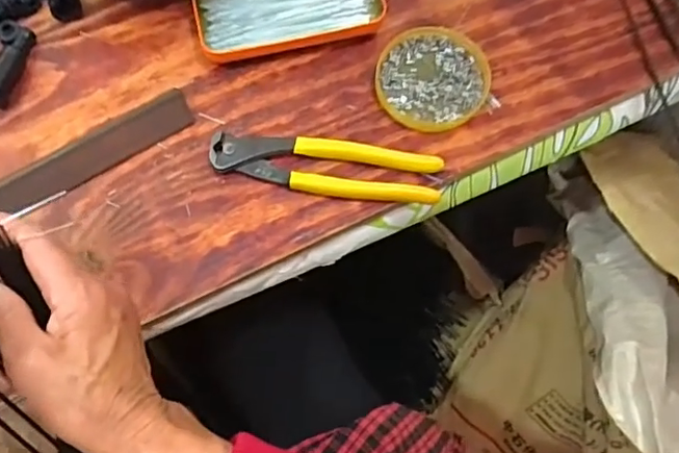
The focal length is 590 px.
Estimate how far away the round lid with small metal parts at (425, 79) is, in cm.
45.5
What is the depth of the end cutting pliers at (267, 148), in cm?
43.0
